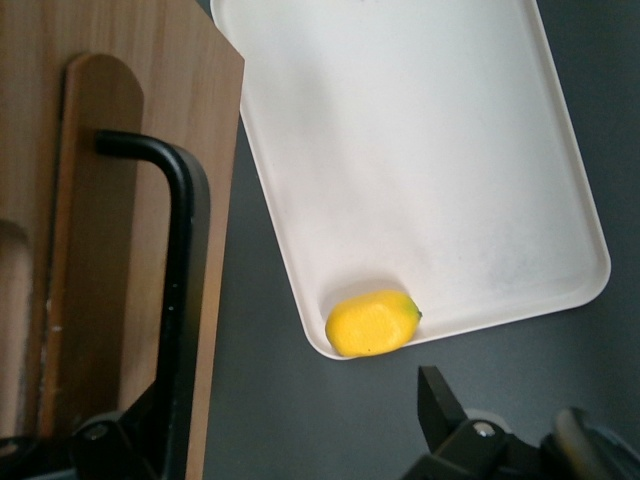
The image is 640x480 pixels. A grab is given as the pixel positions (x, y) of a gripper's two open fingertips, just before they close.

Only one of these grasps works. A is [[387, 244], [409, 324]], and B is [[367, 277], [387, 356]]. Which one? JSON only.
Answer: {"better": "B", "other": "finger_hits_object"}

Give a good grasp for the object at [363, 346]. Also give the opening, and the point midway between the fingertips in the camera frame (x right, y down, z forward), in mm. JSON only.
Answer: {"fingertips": [[361, 281], [383, 354]], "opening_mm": 70, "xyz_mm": [43, 70, 348]}

